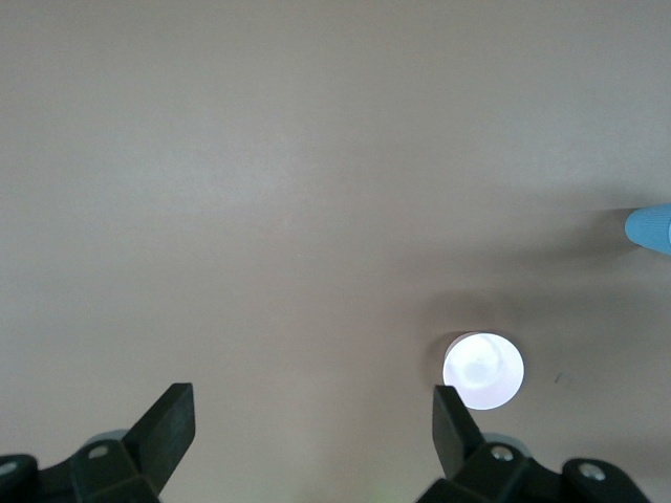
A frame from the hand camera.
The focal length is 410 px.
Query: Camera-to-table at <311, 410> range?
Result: Somewhere near 66.3 cm.
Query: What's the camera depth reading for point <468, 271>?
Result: Point <468, 271> sits about 62.3 cm away.
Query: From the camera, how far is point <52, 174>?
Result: The camera is 63.4 cm from point <52, 174>.
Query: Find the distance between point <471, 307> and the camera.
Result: Point <471, 307> sits about 63.0 cm away.
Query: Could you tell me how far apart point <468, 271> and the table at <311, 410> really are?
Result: About 33.5 cm apart.
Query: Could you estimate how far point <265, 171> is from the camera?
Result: Estimated at 61.8 cm.
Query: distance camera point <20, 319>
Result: About 66.8 cm from the camera.
